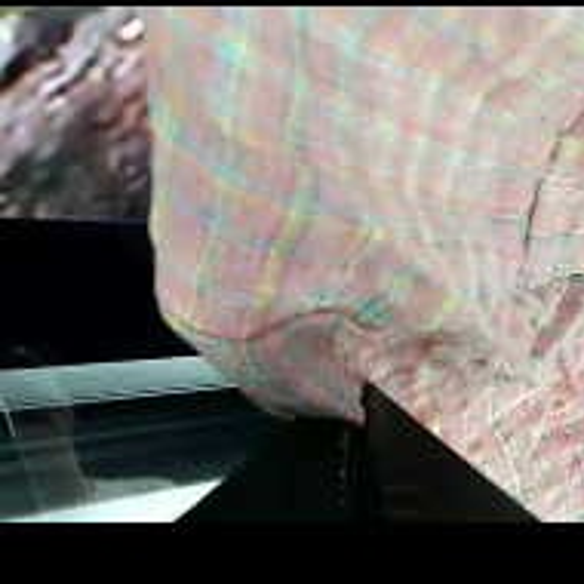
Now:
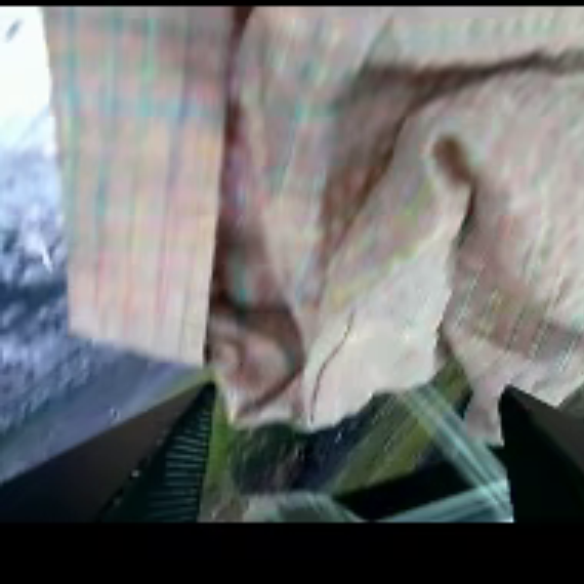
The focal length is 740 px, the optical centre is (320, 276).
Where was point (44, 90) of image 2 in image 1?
out of view
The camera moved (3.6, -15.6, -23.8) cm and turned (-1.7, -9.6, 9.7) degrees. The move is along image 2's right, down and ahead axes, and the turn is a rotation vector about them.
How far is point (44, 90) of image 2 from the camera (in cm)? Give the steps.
In image 1: out of view, so can't triangulate
Depth ~ 20.0 cm
